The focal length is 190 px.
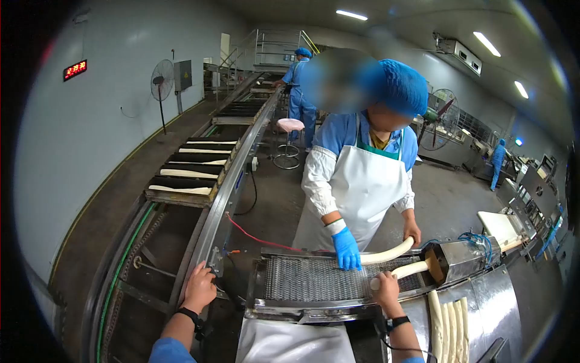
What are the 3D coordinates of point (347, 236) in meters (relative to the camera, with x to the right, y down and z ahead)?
(0.175, 0.164, 0.614)

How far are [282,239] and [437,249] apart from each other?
1417 mm

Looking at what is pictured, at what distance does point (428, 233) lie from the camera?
6.241 ft

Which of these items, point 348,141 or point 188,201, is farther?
point 188,201

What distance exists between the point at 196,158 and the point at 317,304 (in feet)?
2.814

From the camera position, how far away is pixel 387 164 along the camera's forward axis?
60.0cm

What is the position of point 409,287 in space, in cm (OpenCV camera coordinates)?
(46.0, 40.2, 57.7)

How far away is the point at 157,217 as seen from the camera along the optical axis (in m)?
0.792

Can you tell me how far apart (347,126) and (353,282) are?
542 mm

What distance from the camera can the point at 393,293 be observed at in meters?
0.457

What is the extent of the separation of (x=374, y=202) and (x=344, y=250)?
21.5 centimetres

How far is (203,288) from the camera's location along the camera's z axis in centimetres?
43.4

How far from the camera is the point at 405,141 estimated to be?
2.012 ft

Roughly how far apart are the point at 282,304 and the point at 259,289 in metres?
0.207

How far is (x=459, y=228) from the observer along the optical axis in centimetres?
183.9

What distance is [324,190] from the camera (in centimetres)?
62.9

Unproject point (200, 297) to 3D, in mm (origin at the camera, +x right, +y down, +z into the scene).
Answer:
(-276, 308, 409)

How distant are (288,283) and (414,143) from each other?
71.0cm

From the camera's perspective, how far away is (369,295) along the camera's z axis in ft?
1.785
